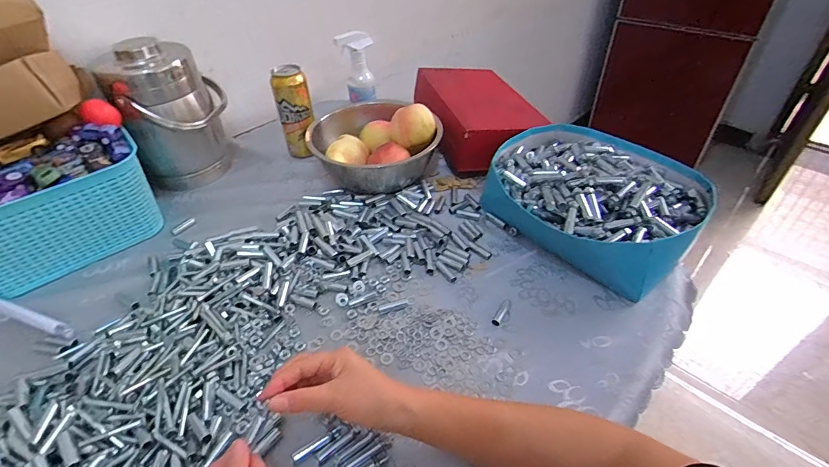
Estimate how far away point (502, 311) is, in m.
0.527
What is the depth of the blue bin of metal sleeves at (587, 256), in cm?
63.6
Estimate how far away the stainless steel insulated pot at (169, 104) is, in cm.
72.7
